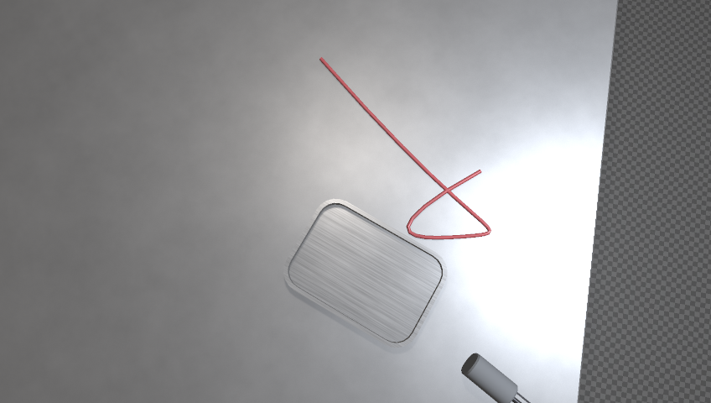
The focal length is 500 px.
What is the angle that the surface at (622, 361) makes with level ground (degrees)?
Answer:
0
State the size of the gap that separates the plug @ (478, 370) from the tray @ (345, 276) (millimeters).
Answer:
54
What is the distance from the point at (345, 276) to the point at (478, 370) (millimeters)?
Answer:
154
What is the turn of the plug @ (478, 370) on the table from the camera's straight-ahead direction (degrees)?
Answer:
47
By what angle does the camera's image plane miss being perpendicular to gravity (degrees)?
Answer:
10
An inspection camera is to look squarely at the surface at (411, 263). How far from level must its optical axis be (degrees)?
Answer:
90
